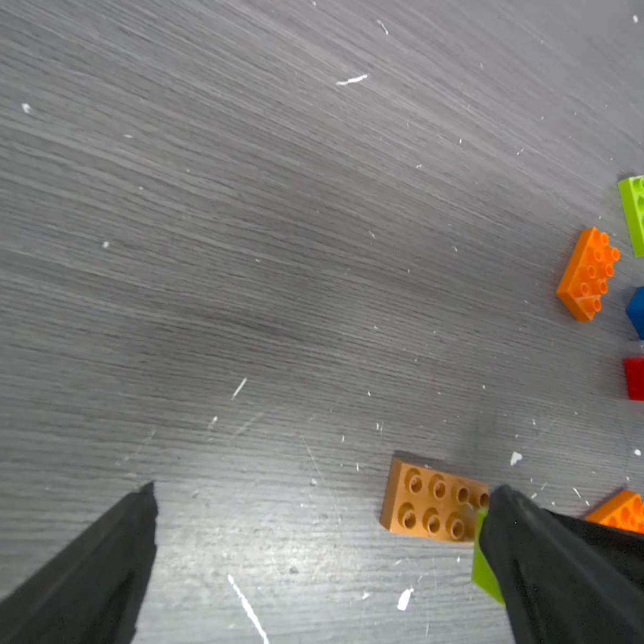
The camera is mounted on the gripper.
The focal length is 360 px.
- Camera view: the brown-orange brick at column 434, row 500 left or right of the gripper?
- right
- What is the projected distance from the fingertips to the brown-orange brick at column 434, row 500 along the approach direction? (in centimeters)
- approximately 6.7 cm
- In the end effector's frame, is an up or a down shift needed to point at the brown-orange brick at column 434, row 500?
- down
